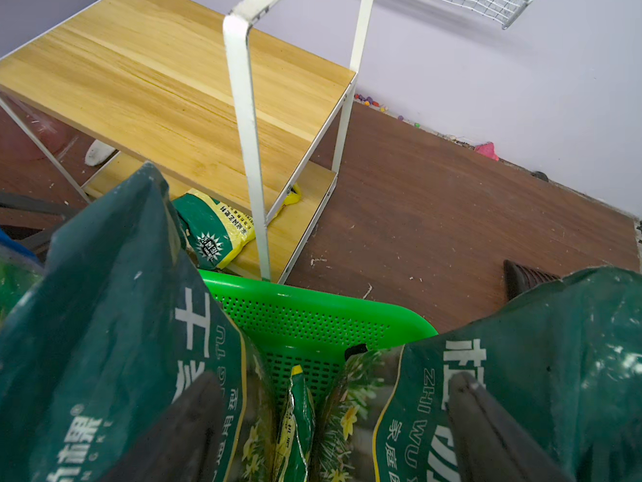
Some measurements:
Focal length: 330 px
Horizontally in the image, the green basket at column 303, row 326 is, relative to the green fertilizer bag at column 105, row 342, to the right.
the green fertilizer bag at column 105, row 342 is the destination; in depth from the camera, the green basket at column 303, row 326 goes closer
